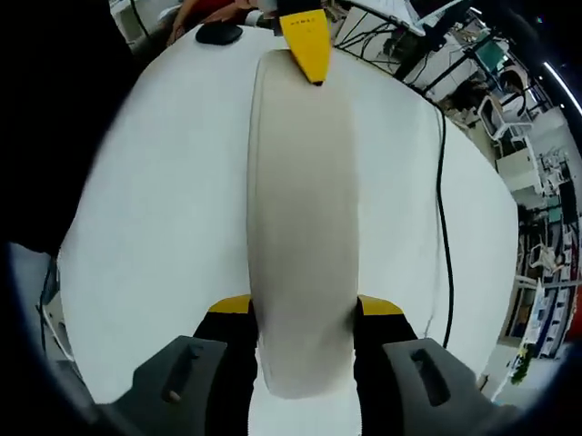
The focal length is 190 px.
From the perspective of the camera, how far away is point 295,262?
93 mm

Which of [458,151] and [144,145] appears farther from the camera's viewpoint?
[458,151]

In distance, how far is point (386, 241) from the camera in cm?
21.5

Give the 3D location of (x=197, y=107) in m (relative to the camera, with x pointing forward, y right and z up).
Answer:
(0.195, -0.132, 0.136)

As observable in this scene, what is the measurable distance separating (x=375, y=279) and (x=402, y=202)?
0.107 meters

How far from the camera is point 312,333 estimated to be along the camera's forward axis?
0.300 ft

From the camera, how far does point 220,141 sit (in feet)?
0.636

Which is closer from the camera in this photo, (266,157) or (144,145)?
(266,157)

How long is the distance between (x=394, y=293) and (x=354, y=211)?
17.4 cm

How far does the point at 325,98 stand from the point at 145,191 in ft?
0.678

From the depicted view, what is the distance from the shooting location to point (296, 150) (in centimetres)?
9.7

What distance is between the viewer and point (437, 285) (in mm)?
224

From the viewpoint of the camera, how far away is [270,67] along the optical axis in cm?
9.8

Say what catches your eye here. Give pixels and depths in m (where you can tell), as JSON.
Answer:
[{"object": "long cream case lid", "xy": [300, 209], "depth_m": 0.095}, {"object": "black mouse", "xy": [218, 34]}, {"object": "cable", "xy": [444, 227]}]

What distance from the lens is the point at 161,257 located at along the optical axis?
0.160 metres

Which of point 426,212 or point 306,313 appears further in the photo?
point 426,212

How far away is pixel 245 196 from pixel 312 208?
11.3 centimetres

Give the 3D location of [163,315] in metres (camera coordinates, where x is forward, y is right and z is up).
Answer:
(0.148, -0.151, -0.113)
